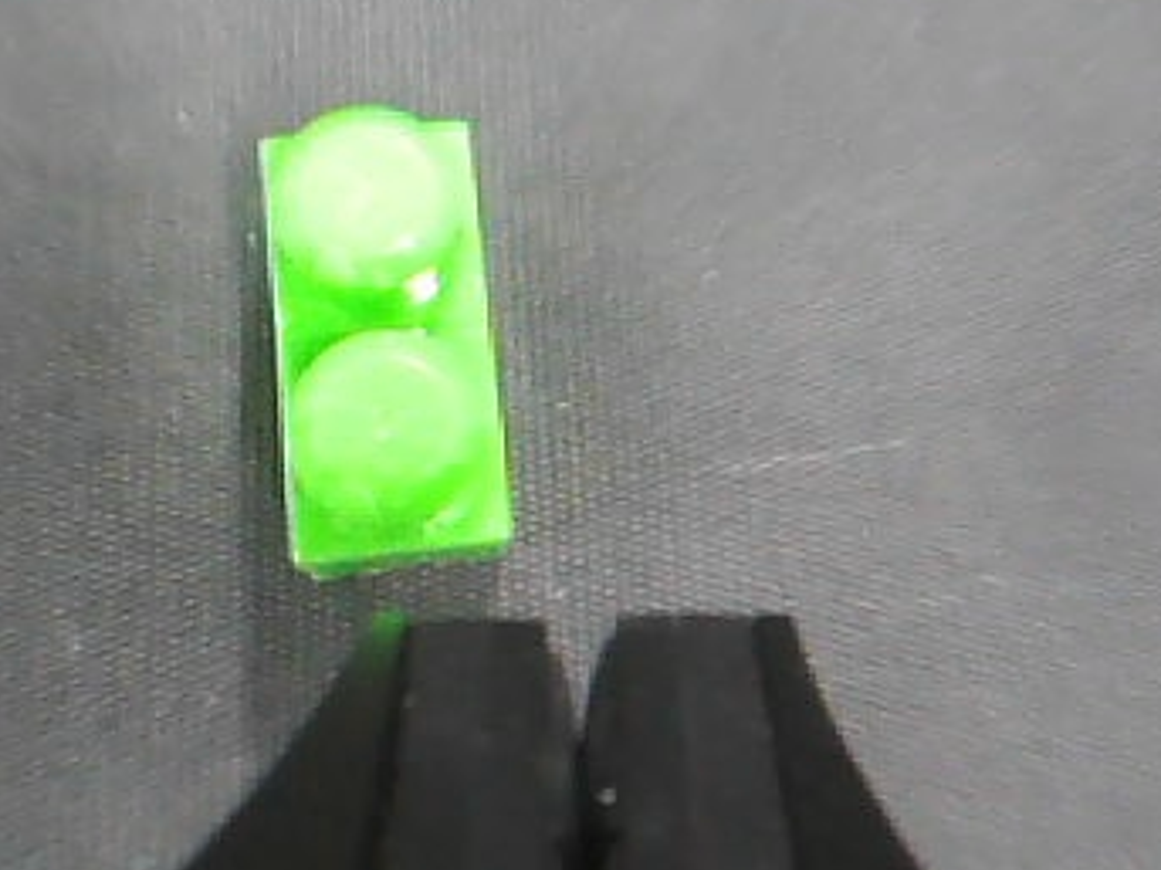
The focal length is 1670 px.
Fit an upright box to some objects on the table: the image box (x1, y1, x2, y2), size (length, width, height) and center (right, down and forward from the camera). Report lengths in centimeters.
- green toy brick: [261, 105, 511, 575], [6.2, 3.1, 5.0], [-2.9, -1.1, 24.8] cm

